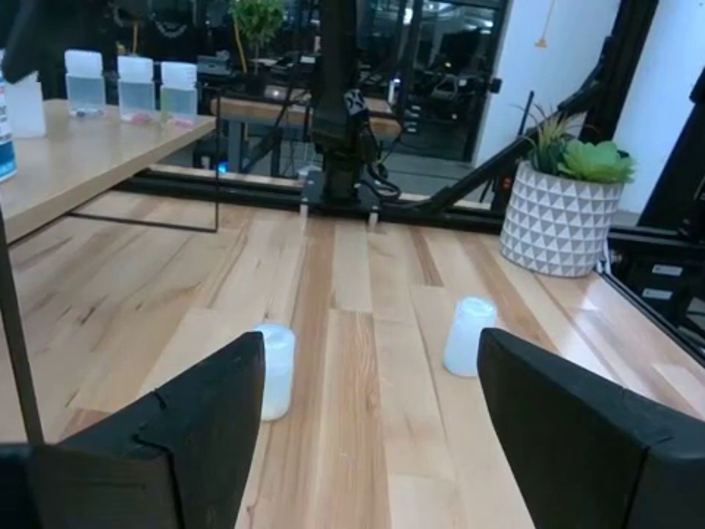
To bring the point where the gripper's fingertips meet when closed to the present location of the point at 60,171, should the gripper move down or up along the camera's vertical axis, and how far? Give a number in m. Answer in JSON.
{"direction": "up", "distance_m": 0.080}

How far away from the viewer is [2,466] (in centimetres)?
3.4

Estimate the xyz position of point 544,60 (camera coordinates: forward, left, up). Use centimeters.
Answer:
(404.3, -159.4, 169.7)

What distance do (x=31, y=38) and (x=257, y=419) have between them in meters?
0.35

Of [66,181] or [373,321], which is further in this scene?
[373,321]

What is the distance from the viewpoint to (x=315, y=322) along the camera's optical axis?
0.45 m

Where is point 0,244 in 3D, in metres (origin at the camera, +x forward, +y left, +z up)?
(0.204, 0.159, 0.009)

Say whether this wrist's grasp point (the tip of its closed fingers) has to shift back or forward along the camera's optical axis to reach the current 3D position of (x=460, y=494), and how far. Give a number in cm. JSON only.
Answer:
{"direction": "forward", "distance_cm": 17.9}

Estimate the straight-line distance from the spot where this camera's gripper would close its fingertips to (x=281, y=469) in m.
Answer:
0.21

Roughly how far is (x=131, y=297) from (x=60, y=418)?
0.17m

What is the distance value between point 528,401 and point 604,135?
28.94 inches

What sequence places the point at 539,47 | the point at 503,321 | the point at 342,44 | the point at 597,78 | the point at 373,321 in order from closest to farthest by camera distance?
the point at 373,321 < the point at 503,321 < the point at 342,44 < the point at 597,78 < the point at 539,47

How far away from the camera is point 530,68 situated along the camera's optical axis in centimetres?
405.5

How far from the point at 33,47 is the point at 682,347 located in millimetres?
635

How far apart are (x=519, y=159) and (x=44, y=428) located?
679 mm

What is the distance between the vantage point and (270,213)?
0.72m

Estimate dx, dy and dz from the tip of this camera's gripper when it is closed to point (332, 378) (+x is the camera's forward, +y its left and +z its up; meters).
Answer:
(0.266, 0.020, -0.070)

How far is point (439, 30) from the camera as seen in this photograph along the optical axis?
3.86 m

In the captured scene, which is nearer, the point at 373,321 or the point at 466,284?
the point at 373,321

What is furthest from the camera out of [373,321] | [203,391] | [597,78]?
[597,78]

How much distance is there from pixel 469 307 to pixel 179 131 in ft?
1.04

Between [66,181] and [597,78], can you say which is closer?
[66,181]

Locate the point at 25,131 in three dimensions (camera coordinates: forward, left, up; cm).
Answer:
(36.1, 25.9, 10.5)

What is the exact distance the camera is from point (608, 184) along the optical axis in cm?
60.9

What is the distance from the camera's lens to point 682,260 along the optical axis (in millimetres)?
765

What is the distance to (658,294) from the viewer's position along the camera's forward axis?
31.04 inches

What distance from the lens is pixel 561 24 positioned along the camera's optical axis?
155.74 inches
